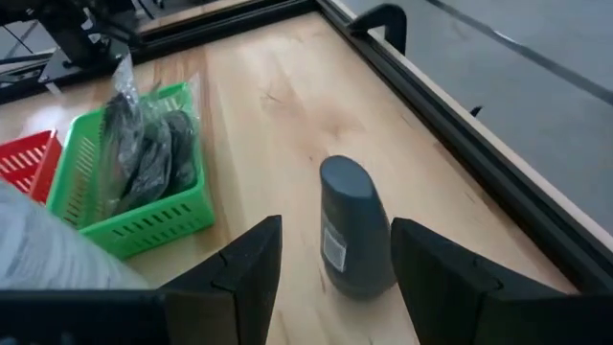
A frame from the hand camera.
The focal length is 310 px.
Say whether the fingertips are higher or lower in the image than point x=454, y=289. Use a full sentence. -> The fingertips are higher in the image.
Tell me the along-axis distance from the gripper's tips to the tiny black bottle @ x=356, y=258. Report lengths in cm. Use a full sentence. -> The along-axis distance from the fingertips to the tiny black bottle @ x=356, y=258 works out to 2.5 centimeters.
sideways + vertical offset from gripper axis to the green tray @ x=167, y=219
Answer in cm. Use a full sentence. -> The alignment correction needed for the green tray @ x=167, y=219 in the gripper's own frame is 11.2 centimeters to the left and 5.4 centimeters down.
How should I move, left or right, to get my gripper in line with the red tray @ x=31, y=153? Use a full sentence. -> With the gripper as reference, the red tray @ x=31, y=153 sits to the left.
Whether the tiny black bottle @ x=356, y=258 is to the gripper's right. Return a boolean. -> True
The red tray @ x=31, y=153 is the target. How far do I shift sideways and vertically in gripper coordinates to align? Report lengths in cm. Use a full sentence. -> The alignment correction needed for the red tray @ x=31, y=153 in the gripper's own frame is 27.2 centimeters to the left and 2.9 centimeters down.
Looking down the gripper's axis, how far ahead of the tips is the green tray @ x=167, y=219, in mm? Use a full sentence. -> The green tray @ x=167, y=219 lies ahead of the gripper tips, along the gripper axis, by 101 millimeters.
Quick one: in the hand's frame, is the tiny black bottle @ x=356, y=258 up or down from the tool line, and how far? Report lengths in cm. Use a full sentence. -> The gripper's vertical error to the tiny black bottle @ x=356, y=258, expressed in its own frame, is 3.1 centimeters down.
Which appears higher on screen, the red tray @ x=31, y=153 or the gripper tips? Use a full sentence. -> In the photo, the red tray @ x=31, y=153 appears higher than the gripper tips.
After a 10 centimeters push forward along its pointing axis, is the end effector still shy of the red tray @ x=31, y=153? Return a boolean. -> True
